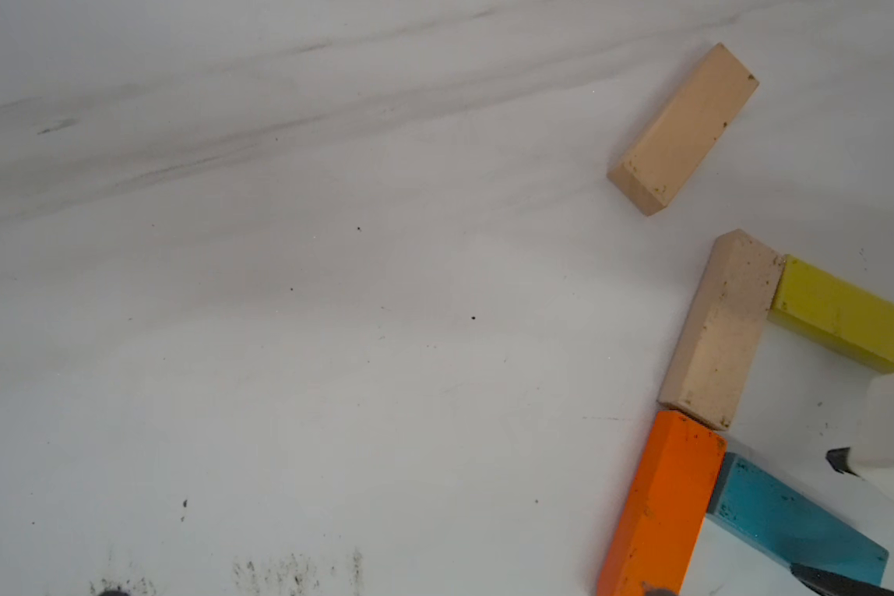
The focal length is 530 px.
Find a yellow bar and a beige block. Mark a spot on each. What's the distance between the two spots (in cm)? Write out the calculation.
Yellow bar: pixel (823, 307), depth ≈ 25.5 cm
Beige block: pixel (703, 385), depth ≈ 23.9 cm
Gap in the image plane ≈ 7.6 cm
Depth gap = 25.5 − 23.9 = 1.6 cm
Straight-line distance = √(gap in the image plane² + depth gap²) = √(7.6² + 1.6²) = 7.8 cm
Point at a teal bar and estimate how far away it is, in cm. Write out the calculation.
Pixel: (761, 508)
Edges: (777, 561), (814, 502)
Apparent size = √((814 − 777)² + (561 − 502)²) = 70 px
Real size ≈ 3.0 cm
Depth = focal length × real size / apparent size = 530 × 3.0 / 70 = 22.7 cm
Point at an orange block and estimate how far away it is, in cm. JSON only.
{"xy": [662, 518], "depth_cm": 22.8}
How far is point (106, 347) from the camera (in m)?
0.215
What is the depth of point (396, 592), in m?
0.221
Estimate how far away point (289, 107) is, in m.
0.241
